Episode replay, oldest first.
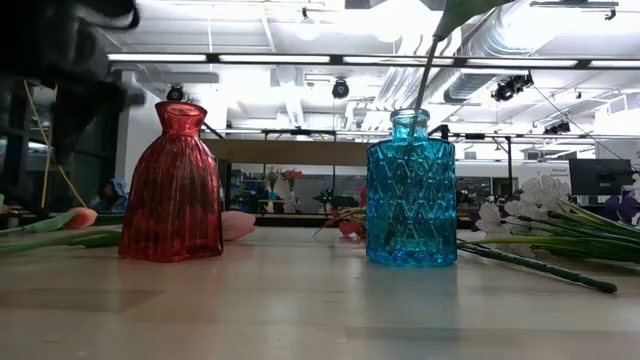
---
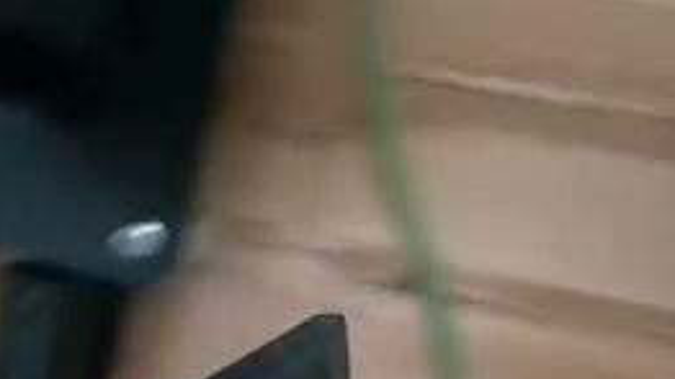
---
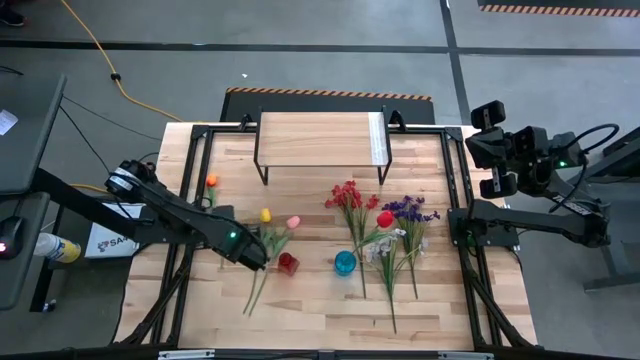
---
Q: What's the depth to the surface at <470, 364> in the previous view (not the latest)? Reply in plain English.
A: The depth of the surface at <470, 364> in the previous view (not the latest) is 0.195 m.
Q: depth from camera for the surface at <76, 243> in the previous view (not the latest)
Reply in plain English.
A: The range from the camera to the surface at <76, 243> in the previous view (not the latest) is 0.212 m.
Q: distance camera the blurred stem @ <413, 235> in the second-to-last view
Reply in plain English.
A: The camera is separated from the blurred stem @ <413, 235> in the second-to-last view by 0.203 m.
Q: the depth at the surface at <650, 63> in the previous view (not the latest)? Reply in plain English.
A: The range from the camera to the surface at <650, 63> in the previous view (not the latest) is 0.183 m.
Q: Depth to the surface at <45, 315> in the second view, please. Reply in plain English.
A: Along the camera's viewing axis, the surface at <45, 315> in the second view is 0.220 m out.
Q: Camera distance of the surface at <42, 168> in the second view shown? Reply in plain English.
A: The surface at <42, 168> in the second view shown lies at roughly 0.215 m from the camera.
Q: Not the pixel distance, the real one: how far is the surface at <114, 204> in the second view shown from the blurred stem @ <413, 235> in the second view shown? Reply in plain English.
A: The surface at <114, 204> in the second view shown and the blurred stem @ <413, 235> in the second view shown are 0.070 m apart.
